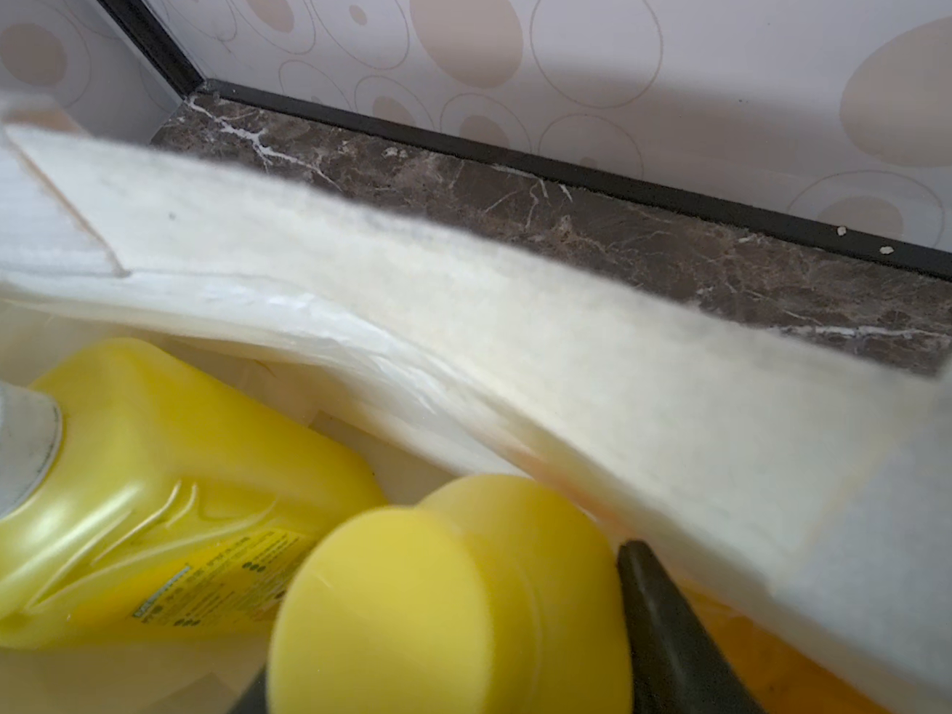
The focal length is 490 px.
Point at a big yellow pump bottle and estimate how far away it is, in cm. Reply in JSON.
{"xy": [145, 500], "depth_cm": 15.2}
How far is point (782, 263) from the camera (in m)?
0.369
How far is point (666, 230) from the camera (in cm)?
39.9
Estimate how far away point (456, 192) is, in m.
0.456
